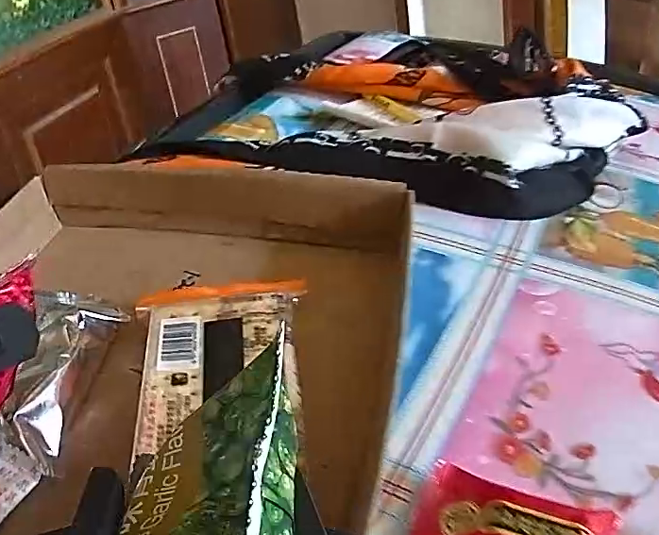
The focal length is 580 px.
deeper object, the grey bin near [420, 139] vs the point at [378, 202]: Not visible
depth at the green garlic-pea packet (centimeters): 8.8
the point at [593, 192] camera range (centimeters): 32.6
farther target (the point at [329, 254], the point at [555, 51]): point at [555, 51]
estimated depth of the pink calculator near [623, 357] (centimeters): No pink calculator in this image
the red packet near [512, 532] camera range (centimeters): 15.3
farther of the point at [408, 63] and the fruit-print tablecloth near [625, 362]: point at [408, 63]
